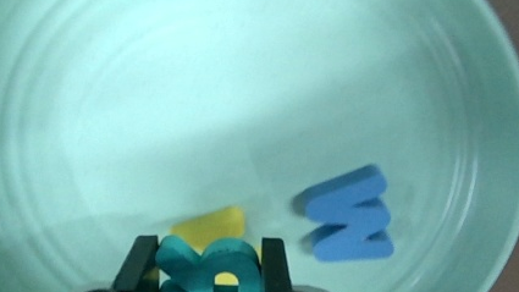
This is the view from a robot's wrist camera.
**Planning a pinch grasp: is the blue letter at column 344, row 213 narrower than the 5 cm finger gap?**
Yep.

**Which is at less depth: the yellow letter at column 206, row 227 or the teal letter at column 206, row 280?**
teal letter

